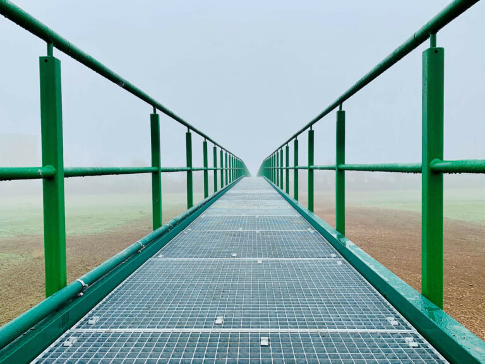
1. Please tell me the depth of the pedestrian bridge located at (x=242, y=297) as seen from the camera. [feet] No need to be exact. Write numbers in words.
five feet
